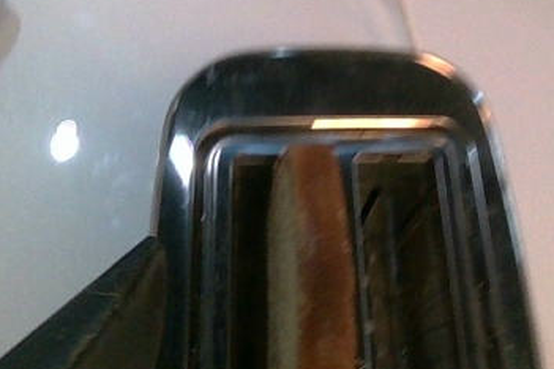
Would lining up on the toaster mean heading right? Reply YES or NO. NO
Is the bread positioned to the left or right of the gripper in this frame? left
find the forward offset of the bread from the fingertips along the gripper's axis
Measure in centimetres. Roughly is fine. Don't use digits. seven centimetres
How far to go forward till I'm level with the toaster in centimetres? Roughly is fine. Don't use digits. thirteen centimetres
